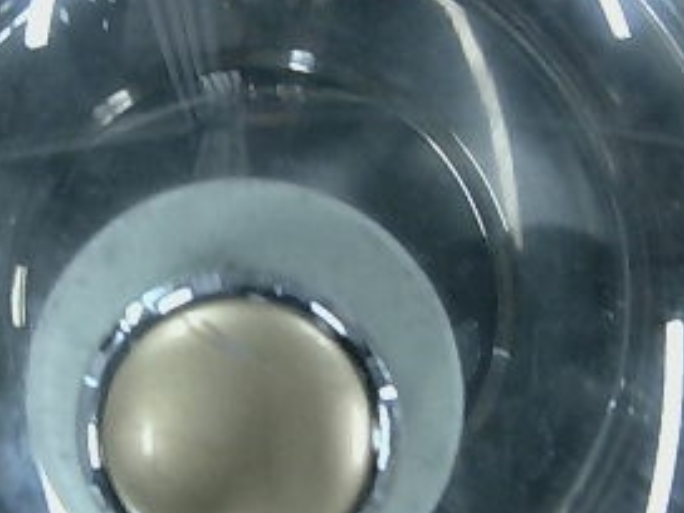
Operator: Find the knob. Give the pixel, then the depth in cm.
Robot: [240, 433], 15.7 cm
